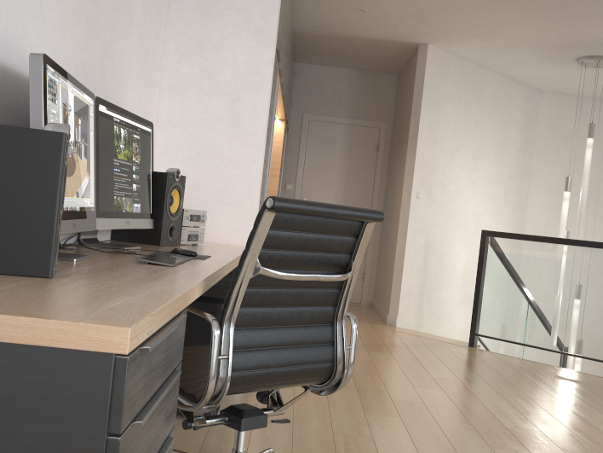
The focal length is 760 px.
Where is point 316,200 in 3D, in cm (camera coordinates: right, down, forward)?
(17, -31, 876)

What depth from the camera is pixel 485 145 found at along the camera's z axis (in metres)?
8.01

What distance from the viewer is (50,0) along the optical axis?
7.79 feet

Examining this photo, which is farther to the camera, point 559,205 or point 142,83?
point 559,205

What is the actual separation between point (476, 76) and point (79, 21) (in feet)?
18.9

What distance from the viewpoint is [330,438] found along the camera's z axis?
327cm

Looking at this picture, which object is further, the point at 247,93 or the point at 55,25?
the point at 247,93

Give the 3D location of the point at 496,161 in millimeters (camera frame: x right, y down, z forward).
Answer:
(2125, -706, 8191)

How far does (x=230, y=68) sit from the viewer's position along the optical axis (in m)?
4.17

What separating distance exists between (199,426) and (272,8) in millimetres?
2673

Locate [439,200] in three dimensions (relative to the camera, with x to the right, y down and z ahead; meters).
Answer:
(1.37, -0.25, 7.49)

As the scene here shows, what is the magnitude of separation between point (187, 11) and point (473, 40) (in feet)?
11.4

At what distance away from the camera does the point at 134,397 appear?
1255 mm

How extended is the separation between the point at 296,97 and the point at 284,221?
686 cm

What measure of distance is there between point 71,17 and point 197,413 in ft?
4.59

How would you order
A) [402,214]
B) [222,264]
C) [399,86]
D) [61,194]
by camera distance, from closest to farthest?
1. [61,194]
2. [222,264]
3. [402,214]
4. [399,86]

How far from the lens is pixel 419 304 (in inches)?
292

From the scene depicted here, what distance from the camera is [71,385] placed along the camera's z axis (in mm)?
1171

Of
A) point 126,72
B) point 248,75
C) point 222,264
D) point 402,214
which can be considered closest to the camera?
point 222,264

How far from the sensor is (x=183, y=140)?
4170mm

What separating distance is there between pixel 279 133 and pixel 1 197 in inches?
233

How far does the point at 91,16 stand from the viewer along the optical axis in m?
2.81

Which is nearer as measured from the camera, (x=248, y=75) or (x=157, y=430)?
(x=157, y=430)
